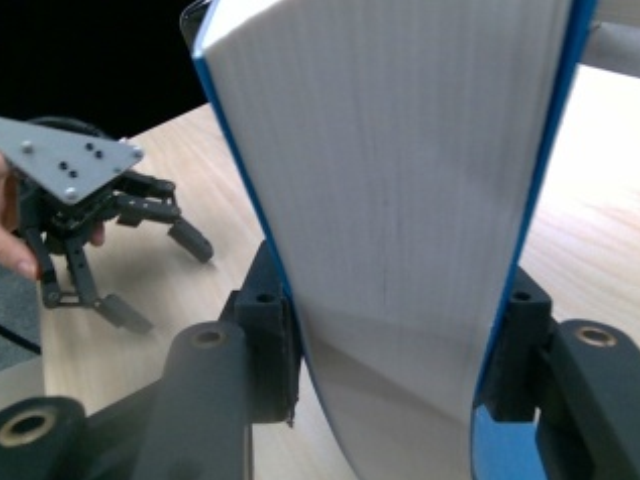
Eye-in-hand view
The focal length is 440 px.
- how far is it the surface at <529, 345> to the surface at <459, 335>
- 0.014 m
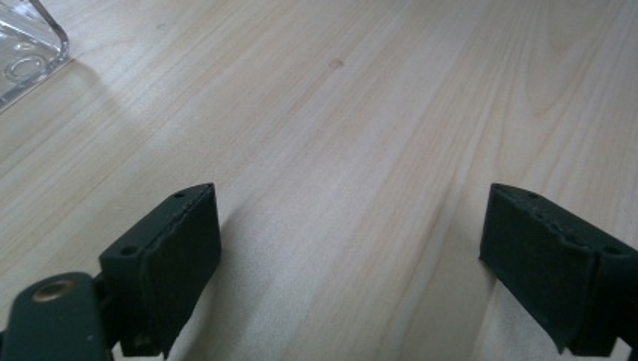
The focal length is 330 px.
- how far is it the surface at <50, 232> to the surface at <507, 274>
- 0.137 m
